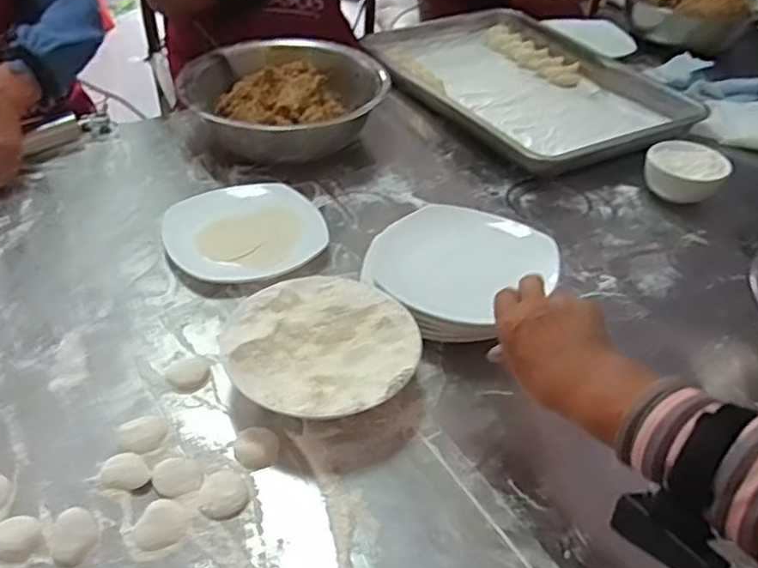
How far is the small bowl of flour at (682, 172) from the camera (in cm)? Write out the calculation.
Edge pixels: (642, 171), (732, 171)
Real size ≈ 11.8 cm
Size in the image = 732 − 642 = 90 px
Focal length ≈ 640 px
Distance from the camera = focal length × real size ÷ size in the image = 640 × 11.8 ÷ 90 = 83.9 cm
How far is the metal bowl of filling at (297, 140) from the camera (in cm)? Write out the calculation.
Edge pixels: (174, 87), (391, 86)
Real size ≈ 30.8 cm
Size in the image = √((391 − 174)² + (87 − 86)²) = 217 px
Distance from the camera = focal length × real size ÷ size in the image = 640 × 30.8 ÷ 217 = 90.8 cm
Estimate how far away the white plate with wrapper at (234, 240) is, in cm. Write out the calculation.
Edge pixels: (163, 249), (327, 225)
Real size ≈ 19.2 cm
Size in the image = √((327 − 163)² + (249 − 225)²) = 166 px
Distance from the camera = focal length × real size ÷ size in the image = 640 × 19.2 ÷ 166 = 74.0 cm
